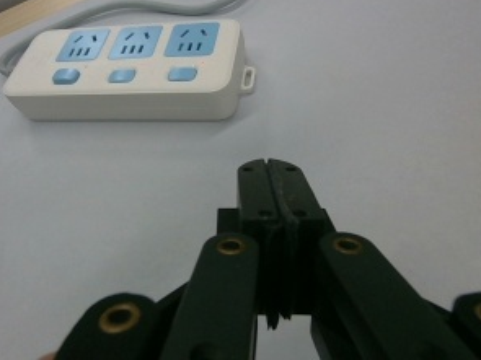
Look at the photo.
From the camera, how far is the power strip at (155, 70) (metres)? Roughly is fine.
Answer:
0.23 metres
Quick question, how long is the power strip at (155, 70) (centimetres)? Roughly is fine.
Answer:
18 centimetres
